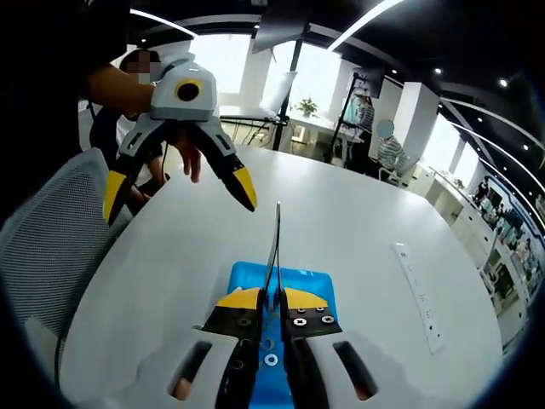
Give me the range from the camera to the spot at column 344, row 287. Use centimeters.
Approx. 25.6 cm

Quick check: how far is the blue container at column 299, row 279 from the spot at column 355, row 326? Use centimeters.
Approx. 11.9 cm

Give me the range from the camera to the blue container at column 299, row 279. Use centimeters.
Approx. 21.2 cm

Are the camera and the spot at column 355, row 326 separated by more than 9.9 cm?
Yes

